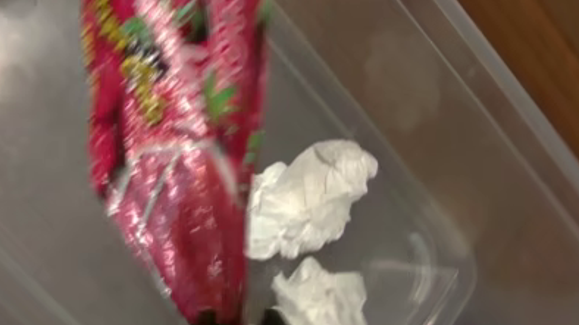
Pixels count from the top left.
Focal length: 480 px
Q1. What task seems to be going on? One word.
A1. Sorting

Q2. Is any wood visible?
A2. Yes, in the top right corner.

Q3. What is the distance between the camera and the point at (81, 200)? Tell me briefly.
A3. Estimated at 21.1 centimetres.

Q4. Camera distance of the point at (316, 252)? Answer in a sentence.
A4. I'd say 25.4 centimetres.

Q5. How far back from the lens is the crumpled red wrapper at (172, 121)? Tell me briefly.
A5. Approximately 9.3 centimetres.

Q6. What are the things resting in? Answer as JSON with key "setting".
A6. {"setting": "clear plastic bin"}

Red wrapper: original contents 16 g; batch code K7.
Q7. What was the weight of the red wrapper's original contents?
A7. 16 g

